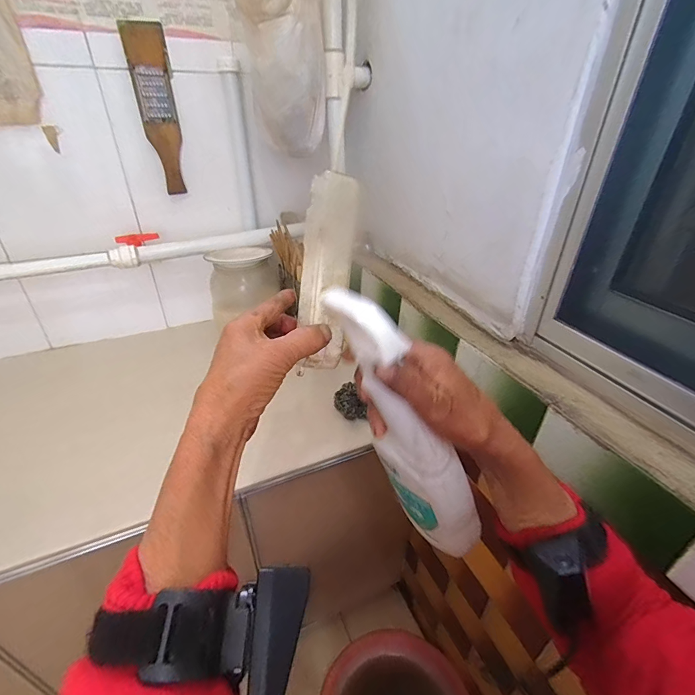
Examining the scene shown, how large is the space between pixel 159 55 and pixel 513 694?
1.37m

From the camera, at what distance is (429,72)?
53.3cm

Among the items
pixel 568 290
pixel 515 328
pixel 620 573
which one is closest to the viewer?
pixel 620 573

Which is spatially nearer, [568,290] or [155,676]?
[155,676]

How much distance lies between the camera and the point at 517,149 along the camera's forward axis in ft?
1.44

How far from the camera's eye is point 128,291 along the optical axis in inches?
36.00

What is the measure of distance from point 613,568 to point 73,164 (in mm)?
1020

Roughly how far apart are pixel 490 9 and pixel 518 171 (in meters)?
0.18

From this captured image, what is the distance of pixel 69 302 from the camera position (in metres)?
0.86

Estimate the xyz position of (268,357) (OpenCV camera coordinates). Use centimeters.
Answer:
(-5.3, 0.6, 25.2)

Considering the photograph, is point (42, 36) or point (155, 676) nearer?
point (155, 676)

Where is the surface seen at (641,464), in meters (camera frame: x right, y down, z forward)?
(0.267, 0.107, 0.341)

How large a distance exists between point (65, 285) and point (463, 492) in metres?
0.94

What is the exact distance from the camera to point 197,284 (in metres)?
1.07

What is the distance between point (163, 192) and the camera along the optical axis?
821mm

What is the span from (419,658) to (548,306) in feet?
3.21

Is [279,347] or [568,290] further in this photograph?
[568,290]

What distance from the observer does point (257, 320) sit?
0.936ft

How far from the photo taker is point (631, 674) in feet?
0.85

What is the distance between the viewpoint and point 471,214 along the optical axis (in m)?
0.53

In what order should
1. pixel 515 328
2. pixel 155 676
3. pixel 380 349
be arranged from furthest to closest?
1. pixel 515 328
2. pixel 380 349
3. pixel 155 676

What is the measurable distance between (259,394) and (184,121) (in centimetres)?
77.9

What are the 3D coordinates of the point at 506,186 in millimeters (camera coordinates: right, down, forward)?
(196, -198, 463)
